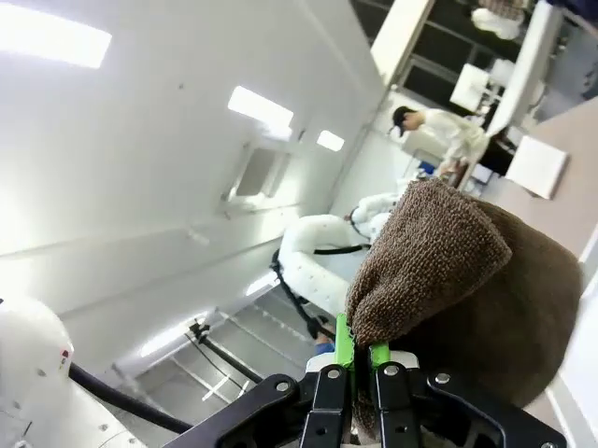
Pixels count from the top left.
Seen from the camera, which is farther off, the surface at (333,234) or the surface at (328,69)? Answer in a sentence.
It's the surface at (328,69).
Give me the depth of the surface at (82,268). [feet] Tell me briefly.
6.3 ft from the camera.
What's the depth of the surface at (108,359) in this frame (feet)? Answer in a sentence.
It's about 8.5 ft away.
